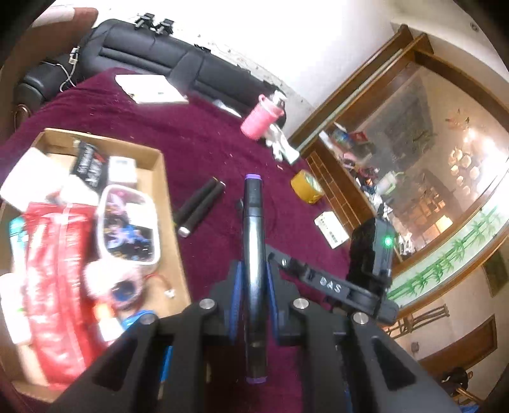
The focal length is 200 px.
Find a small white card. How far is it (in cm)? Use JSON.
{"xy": [331, 230], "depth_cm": 52.5}
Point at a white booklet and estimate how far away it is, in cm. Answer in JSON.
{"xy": [149, 89], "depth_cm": 40.7}
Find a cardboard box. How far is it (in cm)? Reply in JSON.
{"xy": [160, 178], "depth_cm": 24.0}
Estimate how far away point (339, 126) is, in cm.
124.1
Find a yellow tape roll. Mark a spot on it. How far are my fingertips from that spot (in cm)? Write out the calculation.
Where the fingertips would meet: at (253, 265), depth ≈ 13.1 cm
Yellow tape roll: at (307, 187), depth ≈ 57.5 cm
Forward = object depth − fingertip depth = 57.5 − 13.1 = 44.4 cm
Right of the fingertips ≈ 16.1 cm
Down from the fingertips ≈ -11.4 cm
Total distance = √(forward² + right² + down²) = √(44.4² + 16.1² + (-11.4)²) = 48.6 cm
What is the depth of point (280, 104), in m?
0.56
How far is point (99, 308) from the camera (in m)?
0.11
